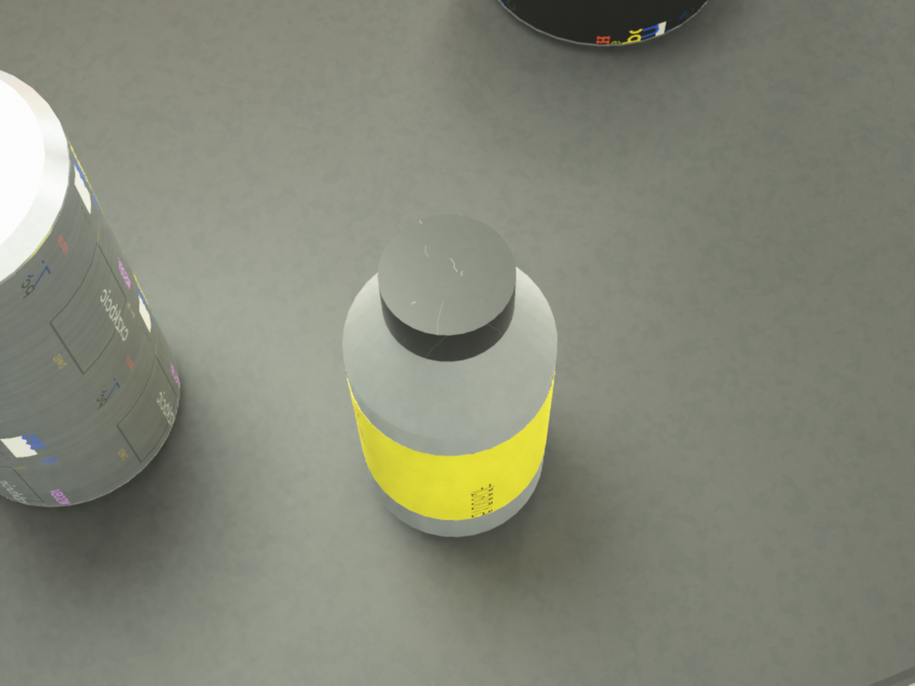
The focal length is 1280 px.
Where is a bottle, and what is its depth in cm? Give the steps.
Position in the image: (451, 376)
Edges: (351, 394), (556, 355)
Apparent size = sqrt((556 - 351)^2 + (394 - 355)^2) = 209 px
Physical size ≈ 4.9 cm
Depth = focal length * physical size / apparent size = 1280 * 4.9 / 209 = 30.0 cm
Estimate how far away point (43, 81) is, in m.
0.431
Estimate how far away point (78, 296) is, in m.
0.289
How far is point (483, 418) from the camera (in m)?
0.292
